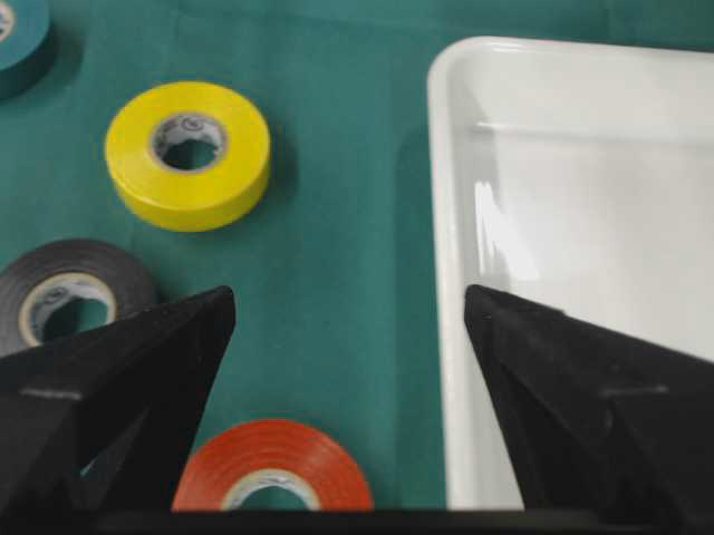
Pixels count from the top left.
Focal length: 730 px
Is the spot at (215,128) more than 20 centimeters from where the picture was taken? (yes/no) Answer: yes
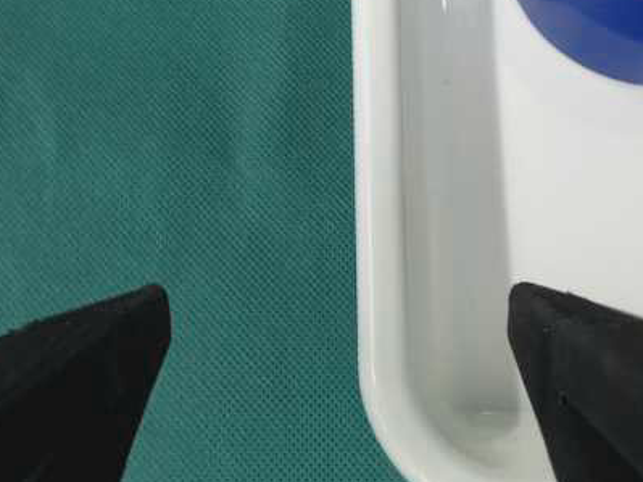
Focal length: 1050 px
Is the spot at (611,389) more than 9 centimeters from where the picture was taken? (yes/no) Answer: yes
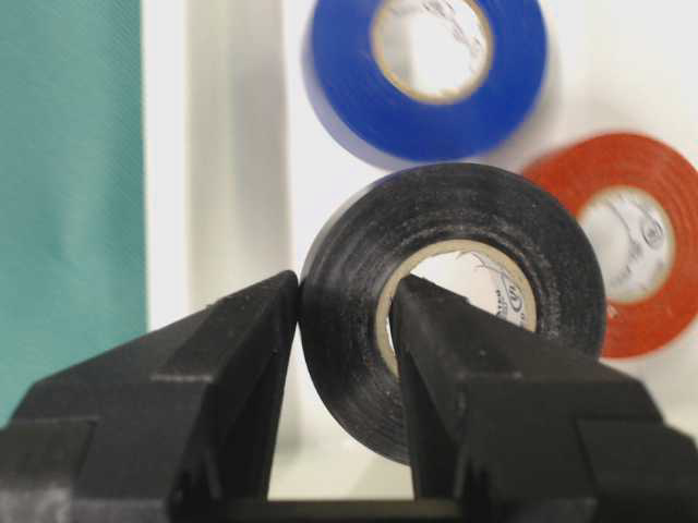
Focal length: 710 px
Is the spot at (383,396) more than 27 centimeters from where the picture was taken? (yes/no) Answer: no
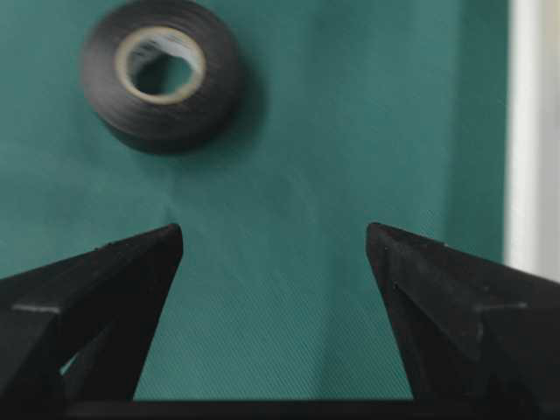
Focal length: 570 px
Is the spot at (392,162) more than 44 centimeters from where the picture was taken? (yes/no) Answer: no
